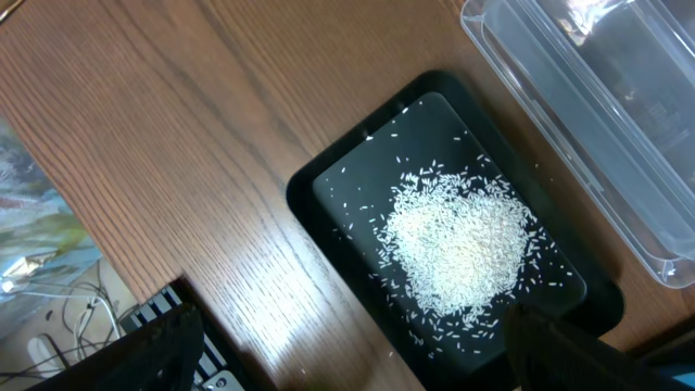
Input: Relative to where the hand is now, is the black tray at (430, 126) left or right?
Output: Right, judging by the image.
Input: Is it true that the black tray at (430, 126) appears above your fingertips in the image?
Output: Yes.
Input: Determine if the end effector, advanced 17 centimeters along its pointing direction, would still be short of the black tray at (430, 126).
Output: Yes.
